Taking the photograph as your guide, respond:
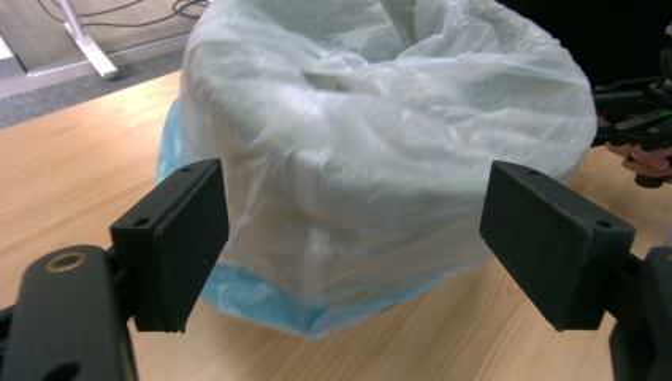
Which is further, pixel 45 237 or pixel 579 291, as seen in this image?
pixel 45 237

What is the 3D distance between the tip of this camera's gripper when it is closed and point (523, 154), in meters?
0.104

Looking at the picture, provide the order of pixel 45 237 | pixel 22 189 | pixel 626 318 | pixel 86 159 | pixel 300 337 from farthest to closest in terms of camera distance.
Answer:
pixel 86 159
pixel 22 189
pixel 45 237
pixel 300 337
pixel 626 318

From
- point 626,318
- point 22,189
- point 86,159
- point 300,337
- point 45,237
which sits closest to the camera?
point 626,318

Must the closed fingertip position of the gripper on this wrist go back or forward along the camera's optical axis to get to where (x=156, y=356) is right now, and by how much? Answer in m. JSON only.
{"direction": "forward", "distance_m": 0.148}

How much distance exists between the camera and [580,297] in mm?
76

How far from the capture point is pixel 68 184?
343 millimetres

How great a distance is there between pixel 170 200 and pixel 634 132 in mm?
387

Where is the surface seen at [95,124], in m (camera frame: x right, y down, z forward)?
(-0.283, -0.077, 0.402)

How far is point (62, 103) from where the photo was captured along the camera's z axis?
4.288ft

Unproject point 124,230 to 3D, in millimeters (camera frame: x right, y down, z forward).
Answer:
(-43, 8, 69)

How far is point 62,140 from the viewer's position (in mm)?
379

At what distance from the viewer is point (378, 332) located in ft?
0.941

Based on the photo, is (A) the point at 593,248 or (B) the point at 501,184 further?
(B) the point at 501,184

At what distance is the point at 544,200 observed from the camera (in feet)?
0.275

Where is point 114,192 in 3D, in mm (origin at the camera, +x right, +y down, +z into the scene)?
(-222, 2, 343)

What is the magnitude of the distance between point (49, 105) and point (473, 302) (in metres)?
1.607

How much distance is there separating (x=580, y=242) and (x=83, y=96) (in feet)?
5.558

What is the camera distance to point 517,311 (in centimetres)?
31.3

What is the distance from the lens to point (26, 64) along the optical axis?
1.410m

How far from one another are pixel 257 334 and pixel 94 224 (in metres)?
0.188

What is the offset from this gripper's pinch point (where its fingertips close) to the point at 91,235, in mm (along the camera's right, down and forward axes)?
(-228, 46, 204)

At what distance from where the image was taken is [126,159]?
0.373m

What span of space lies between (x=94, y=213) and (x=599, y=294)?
383 millimetres

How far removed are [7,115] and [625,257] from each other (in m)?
1.728

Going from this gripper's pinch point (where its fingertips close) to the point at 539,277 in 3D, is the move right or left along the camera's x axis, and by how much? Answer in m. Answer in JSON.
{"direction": "right", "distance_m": 0.047}

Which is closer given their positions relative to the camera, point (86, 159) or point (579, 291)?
point (579, 291)
